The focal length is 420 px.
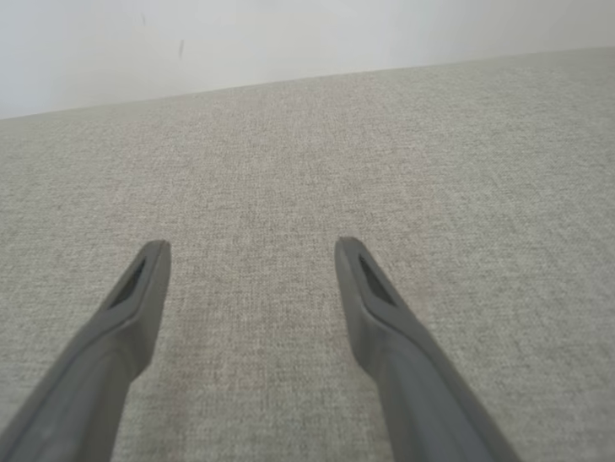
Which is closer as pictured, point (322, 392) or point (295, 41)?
point (322, 392)

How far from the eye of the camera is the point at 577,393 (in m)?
0.107

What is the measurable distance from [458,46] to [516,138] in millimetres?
306

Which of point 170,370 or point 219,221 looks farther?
point 219,221

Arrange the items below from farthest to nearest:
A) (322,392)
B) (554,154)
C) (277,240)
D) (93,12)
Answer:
1. (93,12)
2. (554,154)
3. (277,240)
4. (322,392)

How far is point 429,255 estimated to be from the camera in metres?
0.145

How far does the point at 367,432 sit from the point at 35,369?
0.099 m

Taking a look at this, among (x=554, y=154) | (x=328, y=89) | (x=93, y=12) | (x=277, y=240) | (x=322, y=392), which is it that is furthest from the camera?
(x=93, y=12)

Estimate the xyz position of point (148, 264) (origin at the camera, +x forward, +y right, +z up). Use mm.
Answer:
(95, -38, -8)

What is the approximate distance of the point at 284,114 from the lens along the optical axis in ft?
0.817

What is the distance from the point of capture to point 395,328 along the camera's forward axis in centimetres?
8.3

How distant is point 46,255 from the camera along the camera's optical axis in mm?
155

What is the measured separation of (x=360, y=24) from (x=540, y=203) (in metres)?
0.356

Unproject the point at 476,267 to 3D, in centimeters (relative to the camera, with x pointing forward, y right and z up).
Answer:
(14.1, 5.5, -1.2)

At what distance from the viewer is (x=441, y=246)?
5.85 inches

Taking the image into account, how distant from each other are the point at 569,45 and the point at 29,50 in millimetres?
605

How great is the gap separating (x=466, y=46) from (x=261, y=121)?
329 mm

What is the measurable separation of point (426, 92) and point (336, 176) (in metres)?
0.122

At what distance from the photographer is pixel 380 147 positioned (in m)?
0.206

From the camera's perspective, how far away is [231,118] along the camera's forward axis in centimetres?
25.1

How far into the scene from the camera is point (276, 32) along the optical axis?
0.453 m

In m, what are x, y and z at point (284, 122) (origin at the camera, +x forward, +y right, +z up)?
(0.240, -0.013, 0.063)

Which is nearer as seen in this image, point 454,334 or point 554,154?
point 454,334
